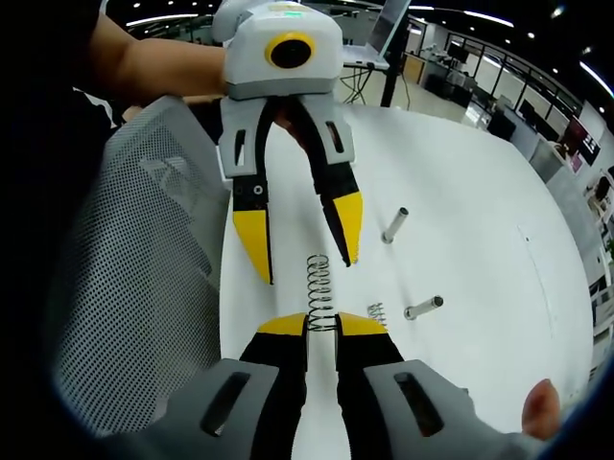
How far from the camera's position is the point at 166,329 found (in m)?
0.144

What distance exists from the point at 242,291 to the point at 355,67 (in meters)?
0.482

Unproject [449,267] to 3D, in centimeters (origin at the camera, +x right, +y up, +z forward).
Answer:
(18.2, -5.4, 22.9)

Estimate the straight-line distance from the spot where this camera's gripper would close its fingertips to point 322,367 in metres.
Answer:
0.082

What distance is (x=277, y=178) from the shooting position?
0.303m

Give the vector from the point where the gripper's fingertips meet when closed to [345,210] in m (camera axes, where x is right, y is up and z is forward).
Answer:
(0.016, 0.073, 0.005)

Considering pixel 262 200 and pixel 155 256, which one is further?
pixel 155 256

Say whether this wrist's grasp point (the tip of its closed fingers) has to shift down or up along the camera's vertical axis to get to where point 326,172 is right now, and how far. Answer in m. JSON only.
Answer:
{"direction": "up", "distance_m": 0.098}

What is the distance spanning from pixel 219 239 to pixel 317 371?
0.225 metres

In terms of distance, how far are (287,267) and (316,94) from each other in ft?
0.574

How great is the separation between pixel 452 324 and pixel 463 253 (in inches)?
4.40

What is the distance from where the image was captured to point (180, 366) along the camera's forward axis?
137 mm

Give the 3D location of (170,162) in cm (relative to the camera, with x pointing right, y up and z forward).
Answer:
(-18.1, 8.2, 19.9)

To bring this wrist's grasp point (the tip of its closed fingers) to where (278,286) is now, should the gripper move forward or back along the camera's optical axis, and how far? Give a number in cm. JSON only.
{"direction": "forward", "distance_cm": 8.5}

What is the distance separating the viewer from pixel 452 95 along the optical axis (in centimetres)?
335.2

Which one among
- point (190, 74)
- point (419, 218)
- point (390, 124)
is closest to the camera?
point (190, 74)

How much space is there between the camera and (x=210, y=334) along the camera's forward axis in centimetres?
20.3

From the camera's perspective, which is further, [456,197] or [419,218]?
[456,197]

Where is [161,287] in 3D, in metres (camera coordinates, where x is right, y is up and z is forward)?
(-0.157, -0.062, 0.158)

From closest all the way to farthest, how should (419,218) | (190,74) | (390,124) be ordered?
(190,74), (419,218), (390,124)

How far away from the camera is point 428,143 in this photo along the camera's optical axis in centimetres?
41.1

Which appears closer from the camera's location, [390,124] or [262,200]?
[262,200]

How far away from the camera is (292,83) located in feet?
0.346

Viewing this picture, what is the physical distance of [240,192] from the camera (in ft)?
0.388

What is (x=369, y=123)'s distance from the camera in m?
0.434

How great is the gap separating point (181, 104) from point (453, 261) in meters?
0.434

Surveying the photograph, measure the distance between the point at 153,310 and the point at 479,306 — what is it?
38.5 centimetres
